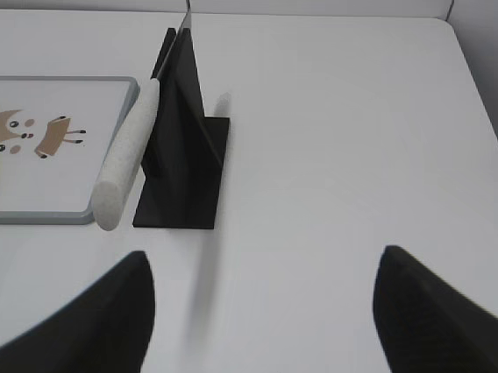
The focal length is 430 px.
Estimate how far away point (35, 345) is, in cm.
7.5
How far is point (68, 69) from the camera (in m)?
0.559
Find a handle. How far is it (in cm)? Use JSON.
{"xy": [116, 179], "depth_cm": 25.8}
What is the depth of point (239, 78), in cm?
55.0
